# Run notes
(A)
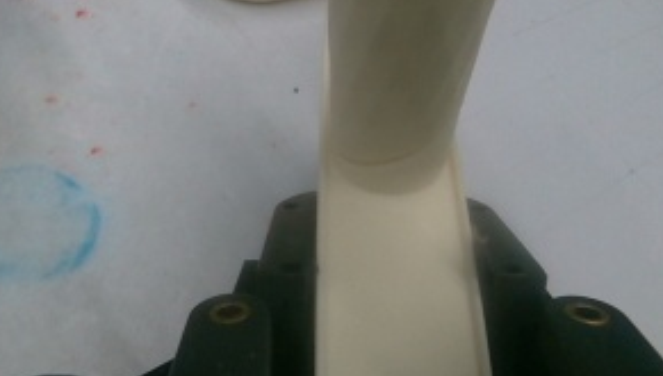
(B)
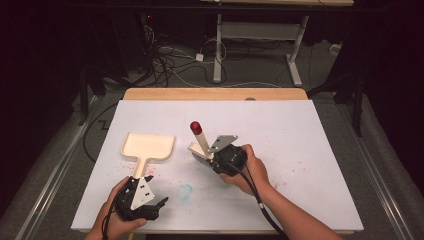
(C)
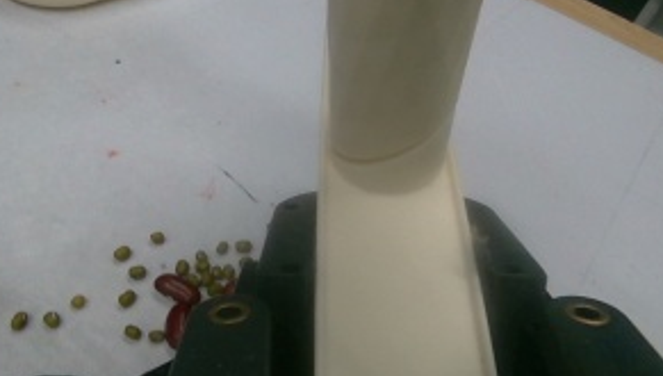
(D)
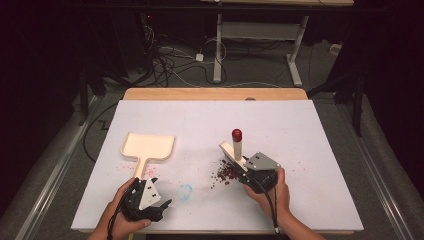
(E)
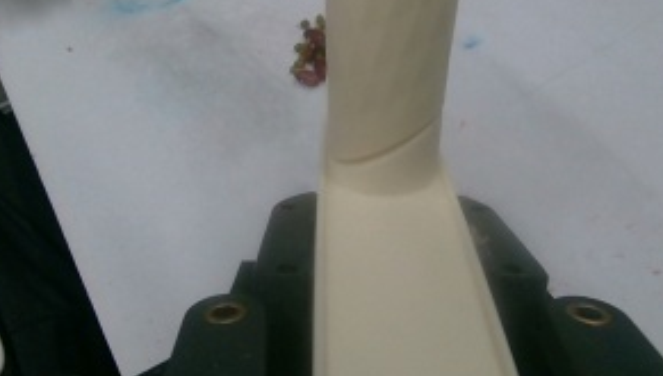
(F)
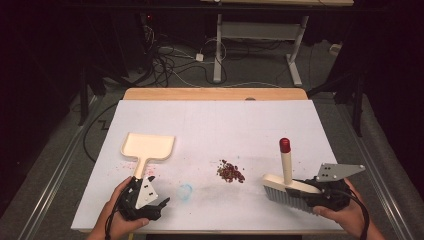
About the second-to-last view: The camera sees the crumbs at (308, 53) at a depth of 27.9 cm.
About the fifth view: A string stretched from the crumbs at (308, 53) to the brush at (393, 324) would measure 22.5 cm.
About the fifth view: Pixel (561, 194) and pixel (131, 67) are 24.0 cm apart.
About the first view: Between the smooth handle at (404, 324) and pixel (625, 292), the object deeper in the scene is pixel (625, 292).
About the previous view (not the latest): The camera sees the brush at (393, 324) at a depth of 7.5 cm.
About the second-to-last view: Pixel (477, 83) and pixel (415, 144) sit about 17.8 cm from each other.
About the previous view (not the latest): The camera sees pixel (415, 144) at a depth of 9.6 cm.
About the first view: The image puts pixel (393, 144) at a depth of 9.4 cm.
